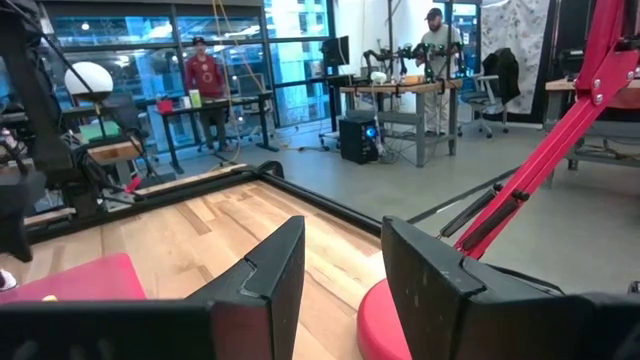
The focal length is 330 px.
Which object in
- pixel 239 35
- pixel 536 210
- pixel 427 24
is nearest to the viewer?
pixel 536 210

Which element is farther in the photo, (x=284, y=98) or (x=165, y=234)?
(x=284, y=98)

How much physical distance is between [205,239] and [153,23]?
14.543 feet

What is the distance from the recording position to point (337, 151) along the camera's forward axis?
4078 mm

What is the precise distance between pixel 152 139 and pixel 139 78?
795mm

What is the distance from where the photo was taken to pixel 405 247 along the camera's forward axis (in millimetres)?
89

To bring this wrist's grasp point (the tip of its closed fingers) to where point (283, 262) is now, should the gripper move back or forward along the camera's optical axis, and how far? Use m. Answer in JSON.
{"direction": "back", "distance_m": 0.037}

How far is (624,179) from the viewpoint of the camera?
250.2 cm

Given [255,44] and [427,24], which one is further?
[255,44]

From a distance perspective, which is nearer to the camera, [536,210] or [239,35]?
[536,210]

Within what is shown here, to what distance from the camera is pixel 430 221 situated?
218.1 cm

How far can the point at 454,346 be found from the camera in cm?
6.7

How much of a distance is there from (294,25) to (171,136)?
2.333m

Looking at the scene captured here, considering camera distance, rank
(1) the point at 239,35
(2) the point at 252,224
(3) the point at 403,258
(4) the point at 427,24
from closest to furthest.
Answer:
(3) the point at 403,258 → (2) the point at 252,224 → (4) the point at 427,24 → (1) the point at 239,35

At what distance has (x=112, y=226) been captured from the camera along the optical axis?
25.60 inches

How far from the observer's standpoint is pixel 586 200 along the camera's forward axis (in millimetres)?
2239

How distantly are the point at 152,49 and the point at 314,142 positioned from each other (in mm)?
2366

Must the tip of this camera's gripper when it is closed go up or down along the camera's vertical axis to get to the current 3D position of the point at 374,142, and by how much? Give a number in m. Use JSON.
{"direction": "up", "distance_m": 0.435}

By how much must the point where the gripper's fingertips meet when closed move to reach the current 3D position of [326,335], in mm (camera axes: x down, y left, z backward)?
(135, 3, -212)

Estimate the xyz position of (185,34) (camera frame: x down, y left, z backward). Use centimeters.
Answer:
(-186.0, 169.6, -411.7)

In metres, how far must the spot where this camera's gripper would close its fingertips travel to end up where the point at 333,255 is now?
0.364

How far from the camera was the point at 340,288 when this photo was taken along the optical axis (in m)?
0.389

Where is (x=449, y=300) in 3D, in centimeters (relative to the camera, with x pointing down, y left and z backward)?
(2.5, -2.8, -6.8)

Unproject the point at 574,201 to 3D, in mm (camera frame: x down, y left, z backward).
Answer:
(147, -1786, -2243)

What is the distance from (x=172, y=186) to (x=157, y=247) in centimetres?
32.2

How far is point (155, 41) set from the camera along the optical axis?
4042 mm

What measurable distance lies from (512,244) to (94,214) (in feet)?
6.499
